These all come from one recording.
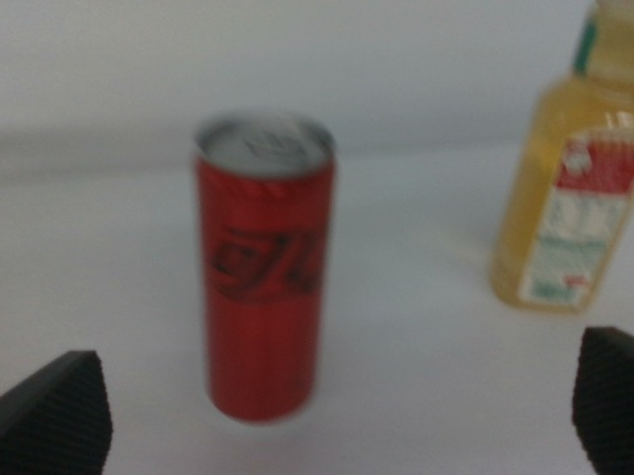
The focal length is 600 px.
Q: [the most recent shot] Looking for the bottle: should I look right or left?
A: right
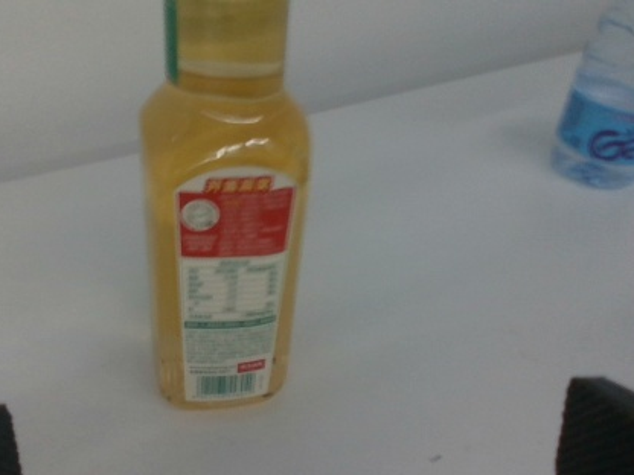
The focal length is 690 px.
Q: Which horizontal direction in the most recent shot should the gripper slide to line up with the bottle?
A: right
